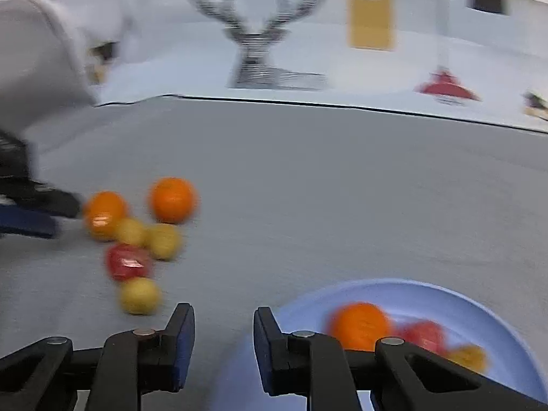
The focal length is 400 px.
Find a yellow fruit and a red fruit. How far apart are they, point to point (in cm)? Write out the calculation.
Yellow fruit: pixel (140, 296), depth ≈ 26.2 cm
Red fruit: pixel (128, 262), depth ≈ 27.8 cm
Gap in the image plane ≈ 2.4 cm
Depth gap = 27.8 - 26.2 = 1.6 cm
Total distance = √(gap in the image plane² + depth gap²) = √(2.4² + 1.6²) = 2.9 cm
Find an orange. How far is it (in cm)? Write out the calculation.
Pixel: (173, 198)
Opposite edges: (149, 200), (197, 200)
Size in the image = 197 - 149 = 48 px
True size ≈ 3.9 cm
Depth = focal length · true size / size in the image = 400 · 3.9 / 48 = 32.5 cm
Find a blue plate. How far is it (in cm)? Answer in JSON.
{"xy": [239, 400], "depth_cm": 20.8}
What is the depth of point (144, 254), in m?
0.288
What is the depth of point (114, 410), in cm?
6.4
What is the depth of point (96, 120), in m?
0.454
